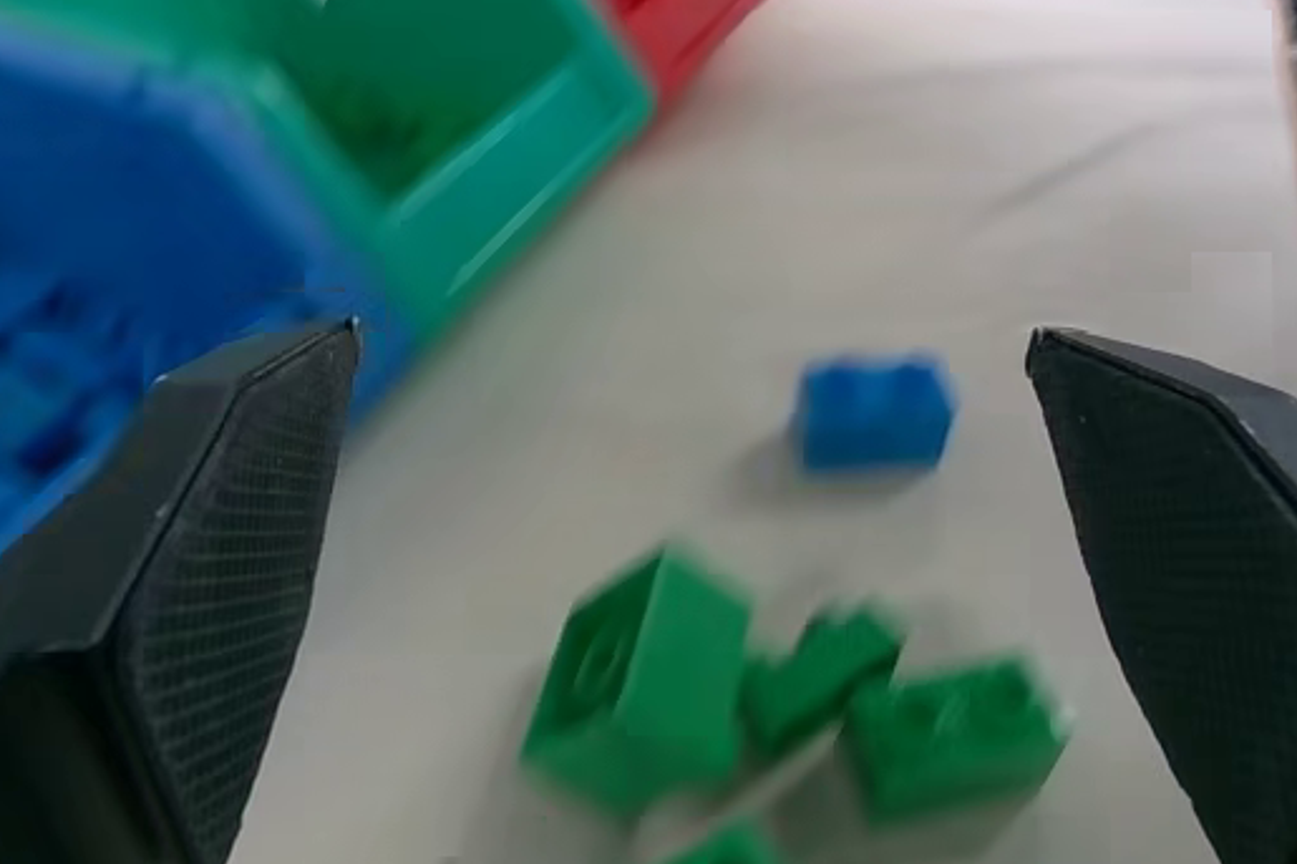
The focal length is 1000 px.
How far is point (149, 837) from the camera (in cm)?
6.2
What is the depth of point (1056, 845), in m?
0.151
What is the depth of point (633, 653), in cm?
15.2
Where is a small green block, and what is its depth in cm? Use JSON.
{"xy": [635, 721], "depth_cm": 14.6}
